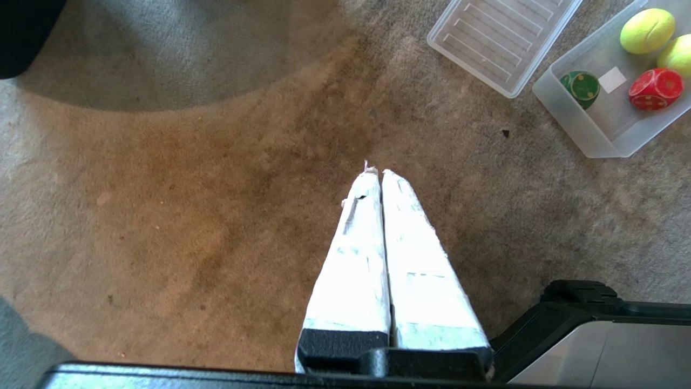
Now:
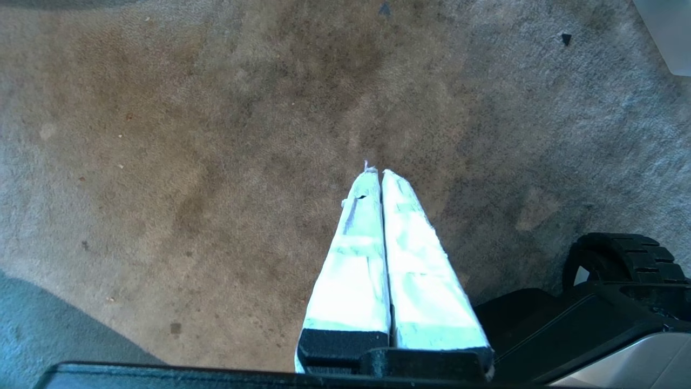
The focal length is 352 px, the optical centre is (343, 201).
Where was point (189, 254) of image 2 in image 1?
[203, 307]
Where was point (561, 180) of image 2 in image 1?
[521, 239]
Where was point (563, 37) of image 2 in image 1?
[504, 131]
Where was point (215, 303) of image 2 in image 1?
[221, 357]
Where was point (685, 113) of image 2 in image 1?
[605, 186]
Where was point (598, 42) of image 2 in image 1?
[529, 136]
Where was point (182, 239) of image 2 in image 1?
[199, 293]
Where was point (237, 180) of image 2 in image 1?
[253, 239]
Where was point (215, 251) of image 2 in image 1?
[227, 305]
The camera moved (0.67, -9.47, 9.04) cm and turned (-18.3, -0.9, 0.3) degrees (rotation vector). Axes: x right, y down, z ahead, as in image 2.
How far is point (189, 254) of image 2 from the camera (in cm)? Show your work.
Match in image 1: (203, 307)
Lens distortion: small
Corrected for the turn = (203, 307) rotated by (18.3, 0.9, -0.3) degrees = (215, 192)
Shift in y = 192 - 254 = -62 px
Pixels from centre = 192 - 201 = -9 px
Depth = (focal length × move down - pixels from centre × move ahead) / shift = (352 × (-9.47) - (-9) × 9.04) / (-62) = (-3333.44 - (-81.36)) / (-62) = -3252.08 / (-62) = 52.5 cm
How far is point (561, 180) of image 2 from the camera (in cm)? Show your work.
Match in image 1: (521, 239)
Lens distortion: small
Corrected for the turn = (521, 239) rotated by (18.3, 0.9, -0.3) degrees = (531, 124)
Shift in y = 124 - 180 = -56 px
Pixels from centre = 124 - 201 = -77 px
Depth = (focal length × move down - pixels from centre × move ahead) / shift = (352 × (-9.47) - (-77) × 9.04) / (-56) = (-3333.44 - (-696.08)) / (-56) = -2637.36 / (-56) = 47.1 cm
